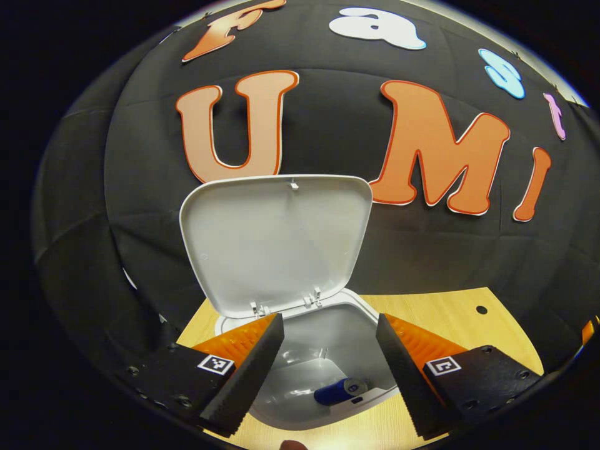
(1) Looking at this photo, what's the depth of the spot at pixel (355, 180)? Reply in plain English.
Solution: 0.207 m or so.
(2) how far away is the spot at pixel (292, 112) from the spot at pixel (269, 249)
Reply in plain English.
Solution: Estimated: 0.298 m.
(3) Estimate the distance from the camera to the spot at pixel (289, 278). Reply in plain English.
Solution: 0.254 m, roughly.
